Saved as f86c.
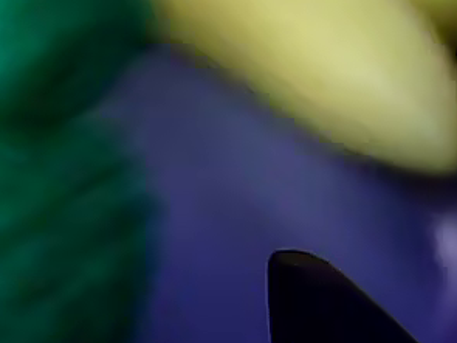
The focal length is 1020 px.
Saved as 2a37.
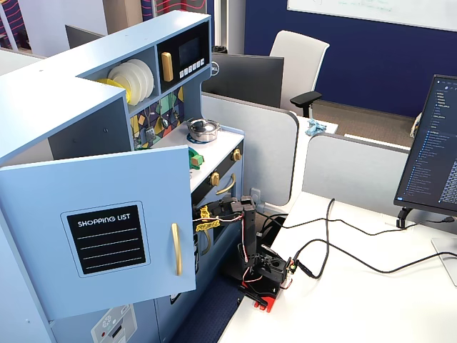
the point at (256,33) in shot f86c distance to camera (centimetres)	19.7
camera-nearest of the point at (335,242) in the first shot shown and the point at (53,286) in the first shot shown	point at (53,286) in the first shot shown
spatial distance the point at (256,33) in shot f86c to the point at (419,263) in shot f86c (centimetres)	5.3
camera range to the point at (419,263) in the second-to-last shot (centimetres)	18.9
